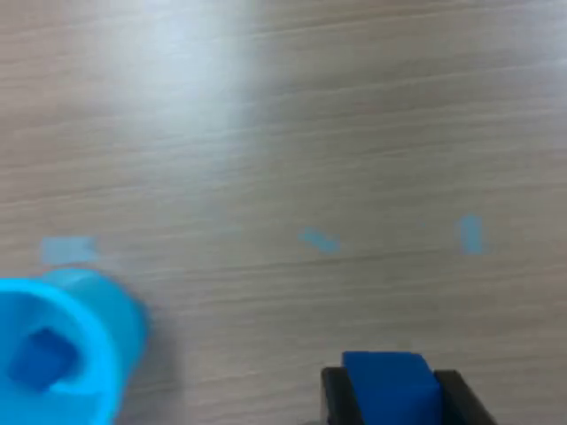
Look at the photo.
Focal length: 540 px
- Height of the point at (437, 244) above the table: 0 millimetres
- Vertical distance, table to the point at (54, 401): 20 millimetres
